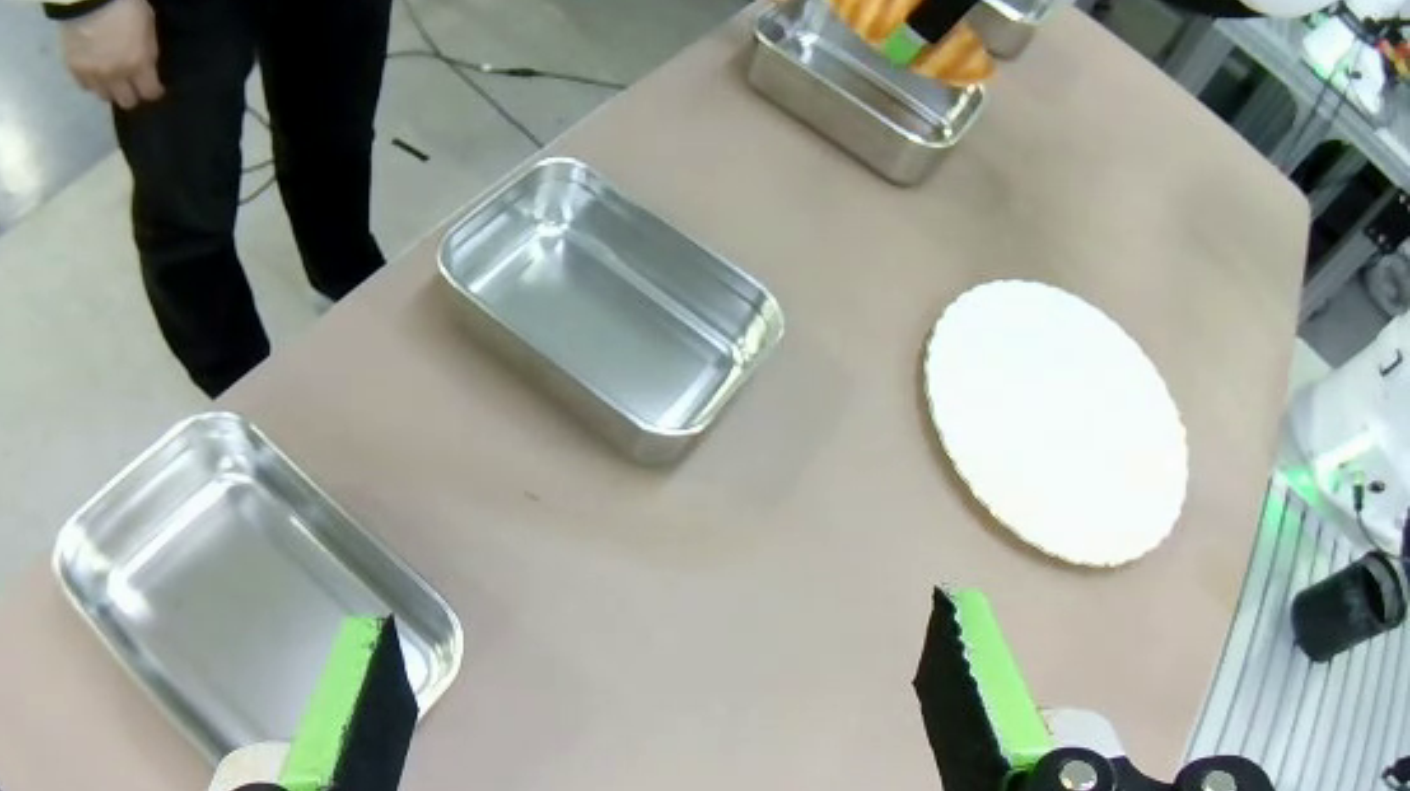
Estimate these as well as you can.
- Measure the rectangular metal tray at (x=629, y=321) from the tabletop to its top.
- 5.4 cm
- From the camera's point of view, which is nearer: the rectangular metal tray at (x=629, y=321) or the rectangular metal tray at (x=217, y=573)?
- the rectangular metal tray at (x=217, y=573)
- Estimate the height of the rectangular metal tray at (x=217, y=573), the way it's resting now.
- 4.7 cm
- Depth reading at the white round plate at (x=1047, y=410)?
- 58.8 cm
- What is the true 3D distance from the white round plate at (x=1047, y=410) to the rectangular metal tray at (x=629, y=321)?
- 29.8 cm
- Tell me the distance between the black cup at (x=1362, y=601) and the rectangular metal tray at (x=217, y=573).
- 92.2 cm
